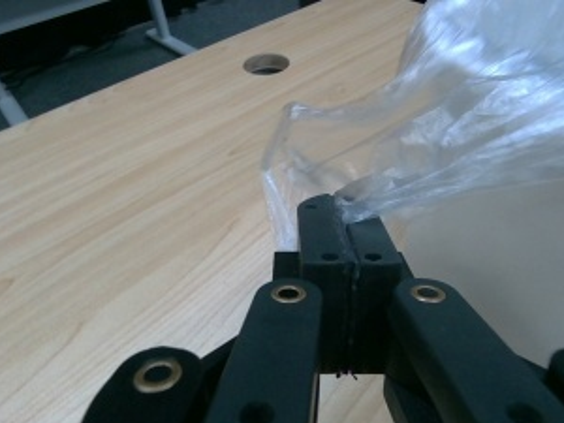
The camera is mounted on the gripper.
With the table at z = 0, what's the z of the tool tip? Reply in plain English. The tool tip's height over the table is 120 mm.
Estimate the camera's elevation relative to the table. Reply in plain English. The lens's height over the table is 204 mm.
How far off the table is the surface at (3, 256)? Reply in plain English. The surface at (3, 256) is 0 mm above the table.
